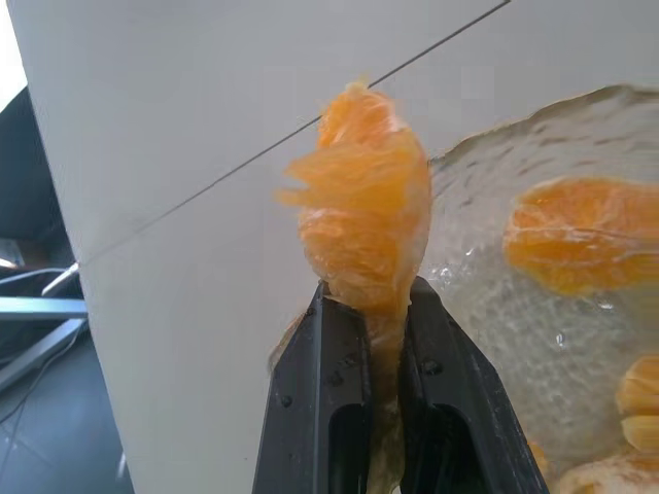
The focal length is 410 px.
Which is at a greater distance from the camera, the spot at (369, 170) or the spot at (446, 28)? The spot at (446, 28).
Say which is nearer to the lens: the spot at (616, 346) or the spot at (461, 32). The spot at (616, 346).
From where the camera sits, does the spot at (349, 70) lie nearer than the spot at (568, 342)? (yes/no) No.
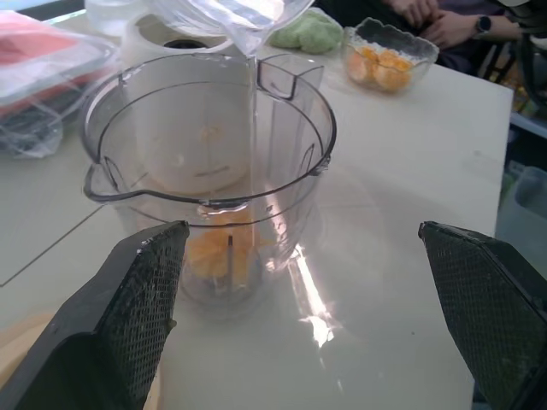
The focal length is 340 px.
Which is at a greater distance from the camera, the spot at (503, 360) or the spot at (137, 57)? The spot at (137, 57).
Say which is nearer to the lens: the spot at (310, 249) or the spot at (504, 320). The spot at (504, 320).
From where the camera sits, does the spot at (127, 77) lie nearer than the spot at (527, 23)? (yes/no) Yes.
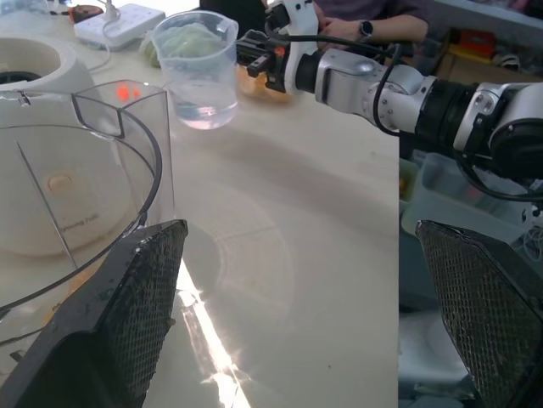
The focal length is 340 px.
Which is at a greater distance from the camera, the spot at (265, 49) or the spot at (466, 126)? The spot at (265, 49).
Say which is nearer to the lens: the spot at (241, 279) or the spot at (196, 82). The spot at (241, 279).
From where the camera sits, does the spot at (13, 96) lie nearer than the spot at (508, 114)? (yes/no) Yes.
